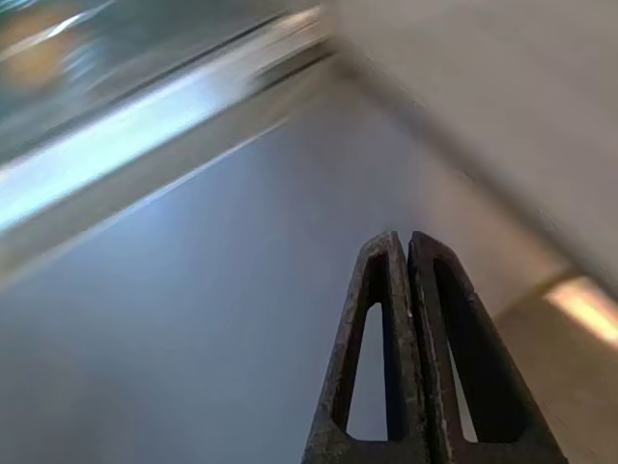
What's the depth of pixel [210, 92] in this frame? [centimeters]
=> 62.7 centimeters
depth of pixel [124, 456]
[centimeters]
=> 72.3 centimeters
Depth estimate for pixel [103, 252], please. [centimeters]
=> 57.6 centimeters
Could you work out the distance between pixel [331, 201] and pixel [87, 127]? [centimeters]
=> 25.3 centimeters
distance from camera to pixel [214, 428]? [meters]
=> 0.783 meters
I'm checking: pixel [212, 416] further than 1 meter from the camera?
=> no
